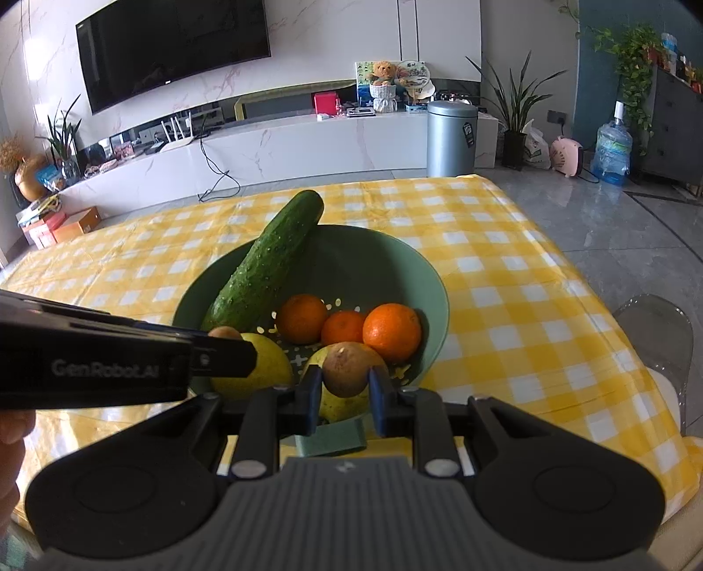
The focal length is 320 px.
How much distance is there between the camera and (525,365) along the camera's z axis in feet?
0.832

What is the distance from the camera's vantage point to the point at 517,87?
1.509 m

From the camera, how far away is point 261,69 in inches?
58.36

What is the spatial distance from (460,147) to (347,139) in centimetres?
57.9

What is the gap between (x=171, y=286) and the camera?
1.256ft

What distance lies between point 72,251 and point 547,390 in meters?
0.826

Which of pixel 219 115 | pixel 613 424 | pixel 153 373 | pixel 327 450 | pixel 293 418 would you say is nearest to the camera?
pixel 153 373

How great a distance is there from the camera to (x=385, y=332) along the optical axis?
0.765 feet

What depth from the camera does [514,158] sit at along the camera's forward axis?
5.450ft

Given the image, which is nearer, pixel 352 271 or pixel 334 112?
pixel 352 271

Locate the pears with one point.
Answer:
[338,400]

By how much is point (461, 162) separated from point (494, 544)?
1.634 meters

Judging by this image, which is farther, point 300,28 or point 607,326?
point 300,28

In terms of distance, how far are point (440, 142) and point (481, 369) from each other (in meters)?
1.426

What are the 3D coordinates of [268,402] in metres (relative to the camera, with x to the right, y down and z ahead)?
(-0.022, 0.030, 0.087)

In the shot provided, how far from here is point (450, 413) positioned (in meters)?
0.087

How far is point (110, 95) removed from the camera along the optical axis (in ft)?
4.356

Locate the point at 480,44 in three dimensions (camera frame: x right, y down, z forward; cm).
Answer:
(79.2, -148.4, 139.7)
